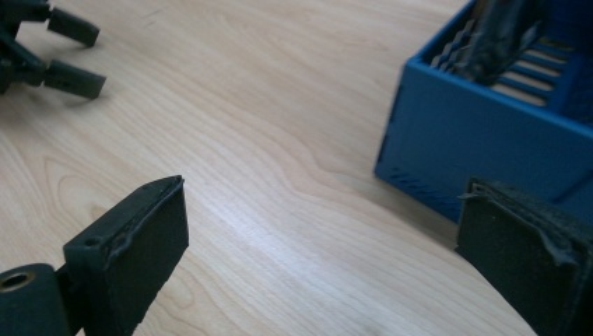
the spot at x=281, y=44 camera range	31.6 cm
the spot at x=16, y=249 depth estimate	19.0 cm
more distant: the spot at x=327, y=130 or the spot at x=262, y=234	the spot at x=327, y=130
